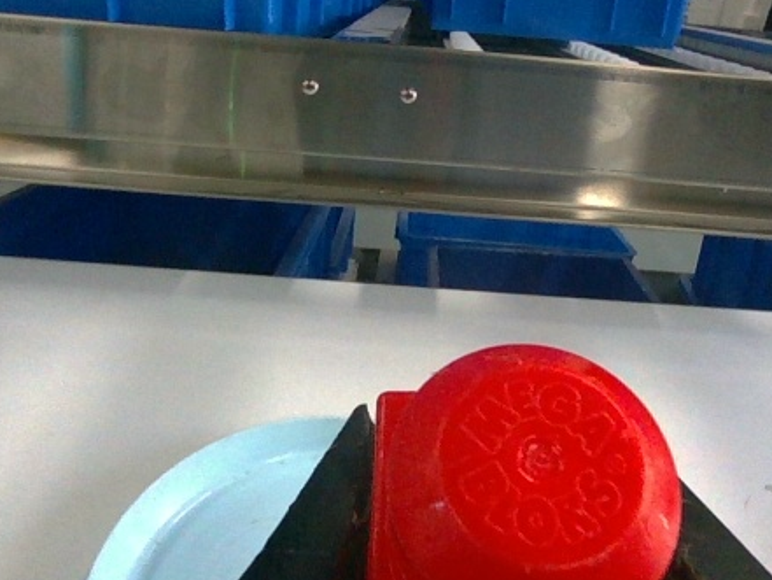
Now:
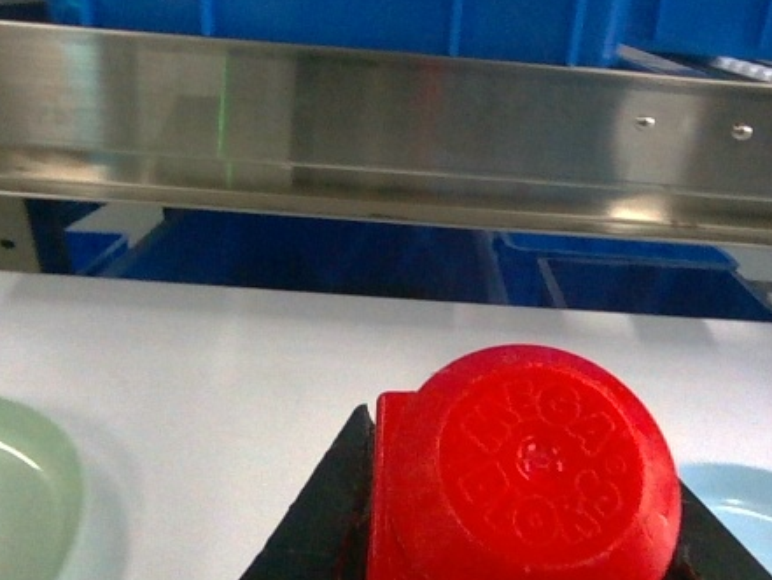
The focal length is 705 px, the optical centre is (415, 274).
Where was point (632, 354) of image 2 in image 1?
[341, 311]
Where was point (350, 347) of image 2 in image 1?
[60, 301]
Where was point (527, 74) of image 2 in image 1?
[172, 36]
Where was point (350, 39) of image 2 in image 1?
[17, 5]
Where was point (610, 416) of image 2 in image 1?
on the gripper
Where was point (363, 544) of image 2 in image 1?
on the gripper
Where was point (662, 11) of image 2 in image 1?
out of view
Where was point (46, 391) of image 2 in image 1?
out of view
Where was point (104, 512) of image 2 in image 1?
out of view
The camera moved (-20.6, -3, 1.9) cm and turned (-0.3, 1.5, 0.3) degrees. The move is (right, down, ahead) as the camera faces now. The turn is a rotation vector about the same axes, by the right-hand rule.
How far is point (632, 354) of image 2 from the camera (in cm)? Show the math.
Match in image 1: (341, 311)
Lens distortion: small
With the camera's turn undone = (341, 311) rotated by (0.3, -1.5, -0.3) degrees = (322, 308)
Parallax in x = 322 - 632 = -310 px
Pixels from centre = 322 - 415 = -93 px
Depth = (focal length * move right - pixels from centre * move ahead) / parallax = (705 * (-20.6) - (-93) * 1.9) / (-310) = (-14523 - (-176.7)) / (-310) = -14346.3 / (-310) = 46.3 cm
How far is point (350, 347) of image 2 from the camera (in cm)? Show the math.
Match in image 1: (60, 301)
Lens distortion: small
With the camera's turn undone = (60, 301) rotated by (0.3, -1.5, -0.3) degrees = (37, 300)
Parallax in x = 37 - 350 = -313 px
Pixels from centre = 37 - 415 = -378 px
Depth = (focal length * move right - pixels from centre * move ahead) / parallax = (705 * (-20.6) - (-378) * 1.9) / (-313) = (-14523 - (-718.2)) / (-313) = -13804.8 / (-313) = 44.1 cm
